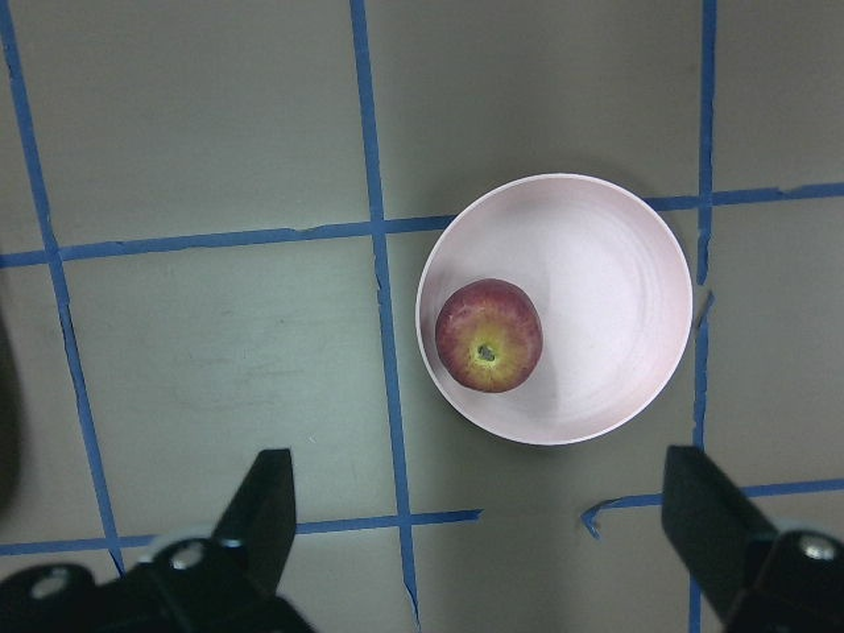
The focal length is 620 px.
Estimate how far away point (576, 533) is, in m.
0.507
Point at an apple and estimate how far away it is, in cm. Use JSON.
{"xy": [488, 330], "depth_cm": 39.0}
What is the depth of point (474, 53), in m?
0.424
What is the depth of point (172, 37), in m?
0.418
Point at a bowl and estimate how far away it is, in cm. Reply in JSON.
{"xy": [599, 264], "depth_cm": 45.4}
